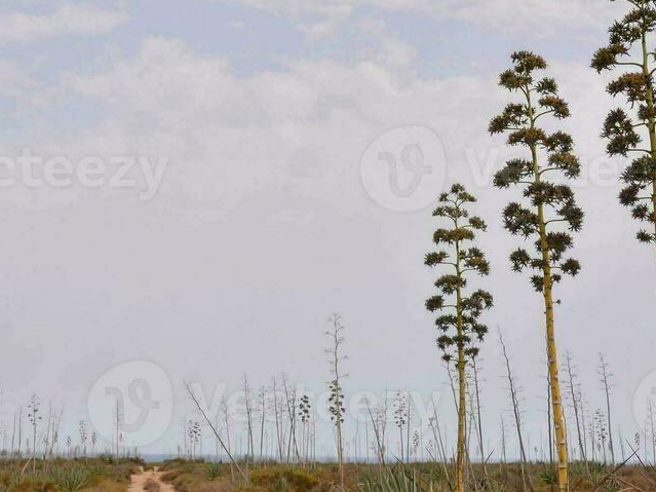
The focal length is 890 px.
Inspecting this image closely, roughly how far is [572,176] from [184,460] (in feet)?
231

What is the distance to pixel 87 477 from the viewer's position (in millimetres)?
40872

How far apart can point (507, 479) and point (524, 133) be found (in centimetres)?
2677

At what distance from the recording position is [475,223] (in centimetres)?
2085

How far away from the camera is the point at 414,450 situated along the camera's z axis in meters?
53.2

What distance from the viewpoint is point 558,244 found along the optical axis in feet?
45.4

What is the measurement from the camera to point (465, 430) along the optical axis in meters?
20.1

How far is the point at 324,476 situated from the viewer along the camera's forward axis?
3381 cm

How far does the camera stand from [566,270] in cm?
1383

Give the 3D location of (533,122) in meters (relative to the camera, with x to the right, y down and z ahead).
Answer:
(3.14, -1.93, 14.44)

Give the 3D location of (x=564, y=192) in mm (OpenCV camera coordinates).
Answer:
(3451, -812, 13927)

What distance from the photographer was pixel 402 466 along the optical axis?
23333mm

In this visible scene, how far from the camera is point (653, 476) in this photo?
1074cm

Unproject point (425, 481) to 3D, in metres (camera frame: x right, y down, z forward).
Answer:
(2.09, 5.24, 20.78)
